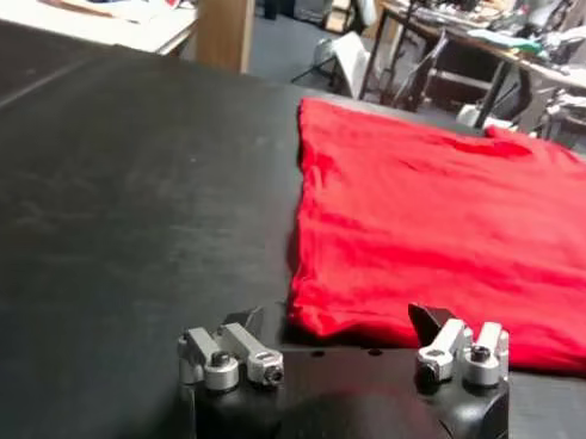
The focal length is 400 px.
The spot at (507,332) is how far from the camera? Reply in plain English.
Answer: Somewhere near 258 mm.
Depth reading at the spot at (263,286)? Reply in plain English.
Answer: About 265 mm.
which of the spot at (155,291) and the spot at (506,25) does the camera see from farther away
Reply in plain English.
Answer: Farther: the spot at (506,25)
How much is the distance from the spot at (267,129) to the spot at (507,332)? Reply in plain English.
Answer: Approximately 340 mm.
